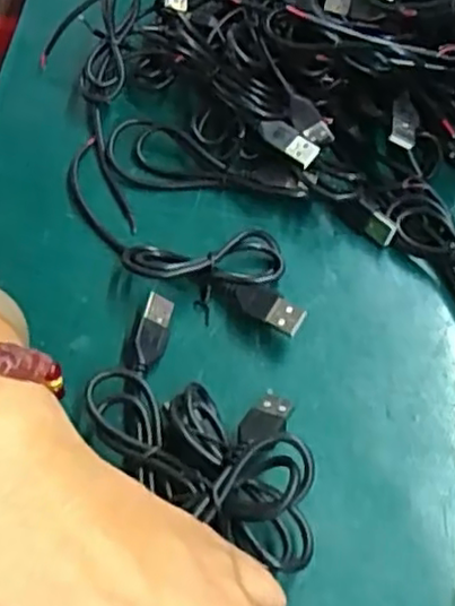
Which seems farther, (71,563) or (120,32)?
(120,32)

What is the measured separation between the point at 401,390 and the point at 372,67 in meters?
0.15

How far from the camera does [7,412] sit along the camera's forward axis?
20.3cm

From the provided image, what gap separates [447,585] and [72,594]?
0.476 feet

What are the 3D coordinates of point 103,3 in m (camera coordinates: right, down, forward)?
(-0.067, -0.161, 0.381)

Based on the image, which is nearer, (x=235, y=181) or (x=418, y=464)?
(x=418, y=464)

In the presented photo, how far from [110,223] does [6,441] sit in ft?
0.55

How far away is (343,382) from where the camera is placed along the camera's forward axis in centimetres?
31.3

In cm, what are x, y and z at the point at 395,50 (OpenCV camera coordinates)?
(8.0, -12.0, 34.0)

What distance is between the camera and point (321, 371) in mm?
314

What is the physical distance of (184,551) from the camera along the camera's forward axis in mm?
205

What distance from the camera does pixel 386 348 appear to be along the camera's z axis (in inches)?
12.72

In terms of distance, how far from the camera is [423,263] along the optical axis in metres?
0.35

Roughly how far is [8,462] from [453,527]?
0.17 m

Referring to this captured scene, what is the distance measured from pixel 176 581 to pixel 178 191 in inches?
8.14

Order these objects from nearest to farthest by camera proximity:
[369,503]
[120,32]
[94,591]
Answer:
[94,591], [369,503], [120,32]

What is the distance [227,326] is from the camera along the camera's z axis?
326 mm

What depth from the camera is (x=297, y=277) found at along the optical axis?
338mm

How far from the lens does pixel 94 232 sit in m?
0.35

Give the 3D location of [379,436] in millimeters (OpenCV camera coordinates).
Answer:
(60, 51, 301)

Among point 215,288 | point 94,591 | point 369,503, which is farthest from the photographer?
point 215,288

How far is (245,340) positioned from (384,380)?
60mm

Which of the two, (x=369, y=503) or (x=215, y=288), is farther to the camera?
(x=215, y=288)
